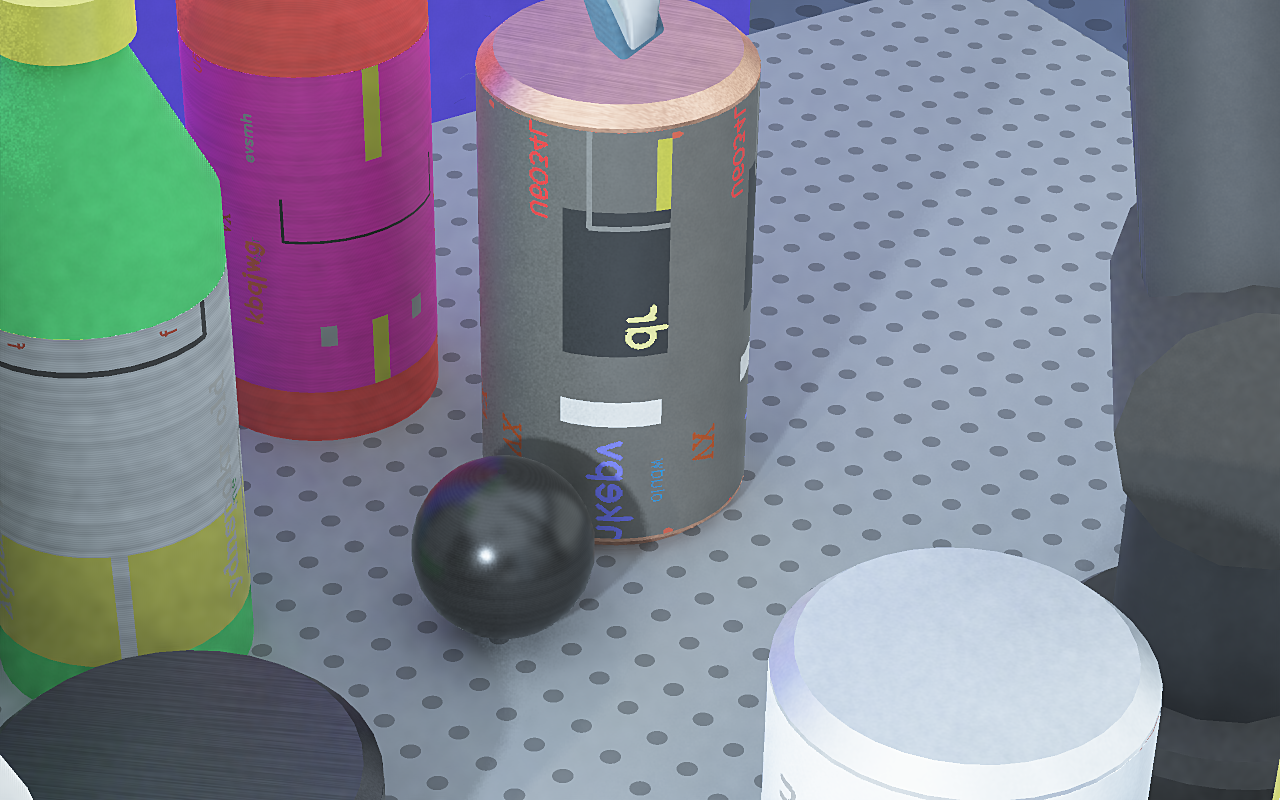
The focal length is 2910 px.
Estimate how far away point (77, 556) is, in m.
0.63
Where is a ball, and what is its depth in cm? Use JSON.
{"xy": [503, 547], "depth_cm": 65.7}
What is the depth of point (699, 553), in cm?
71.3
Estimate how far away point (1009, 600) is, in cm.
50.0
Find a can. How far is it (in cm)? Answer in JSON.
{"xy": [619, 259], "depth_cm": 66.5}
